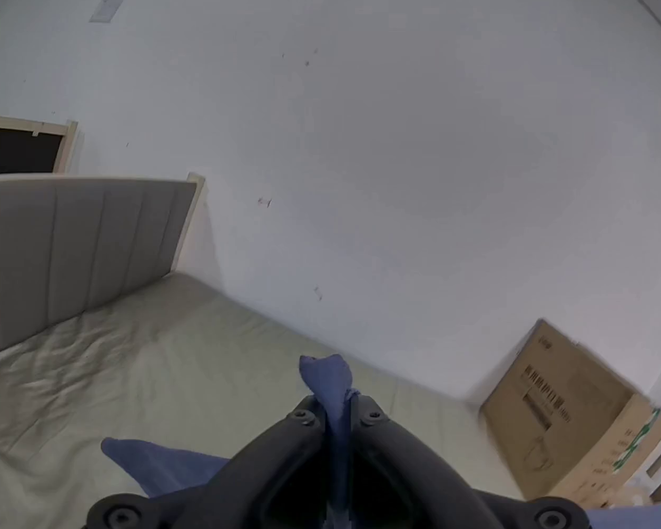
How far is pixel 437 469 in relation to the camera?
0.197ft

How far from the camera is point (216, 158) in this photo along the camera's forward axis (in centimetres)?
106.3

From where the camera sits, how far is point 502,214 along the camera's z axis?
101.3cm

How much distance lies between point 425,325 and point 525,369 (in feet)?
1.652

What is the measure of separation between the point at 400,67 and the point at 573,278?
1.135 meters

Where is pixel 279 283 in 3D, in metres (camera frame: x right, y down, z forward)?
(-0.198, 0.072, 1.144)

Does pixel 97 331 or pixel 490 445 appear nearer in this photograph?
pixel 97 331

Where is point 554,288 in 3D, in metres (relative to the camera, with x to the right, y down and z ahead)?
(0.963, 0.101, 1.046)

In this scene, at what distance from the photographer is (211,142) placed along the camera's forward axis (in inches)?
41.38

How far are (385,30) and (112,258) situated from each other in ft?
3.996

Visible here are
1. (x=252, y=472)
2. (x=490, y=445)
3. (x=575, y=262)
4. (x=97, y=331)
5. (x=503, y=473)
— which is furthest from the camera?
(x=575, y=262)

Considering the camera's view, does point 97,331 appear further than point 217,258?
No

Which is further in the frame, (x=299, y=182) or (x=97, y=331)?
(x=299, y=182)

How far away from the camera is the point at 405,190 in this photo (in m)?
1.035

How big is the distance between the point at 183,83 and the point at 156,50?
0.275m

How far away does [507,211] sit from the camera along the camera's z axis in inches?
39.63

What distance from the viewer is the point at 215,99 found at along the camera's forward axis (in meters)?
1.015

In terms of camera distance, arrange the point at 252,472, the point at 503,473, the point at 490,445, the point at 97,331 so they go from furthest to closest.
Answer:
1. the point at 490,445
2. the point at 503,473
3. the point at 97,331
4. the point at 252,472

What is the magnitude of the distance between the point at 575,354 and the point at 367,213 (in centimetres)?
95.2

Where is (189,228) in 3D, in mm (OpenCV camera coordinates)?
(-574, -145, 1127)

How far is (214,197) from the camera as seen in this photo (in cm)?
109.5

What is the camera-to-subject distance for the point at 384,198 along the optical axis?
104.8cm

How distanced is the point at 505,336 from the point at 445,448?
570mm
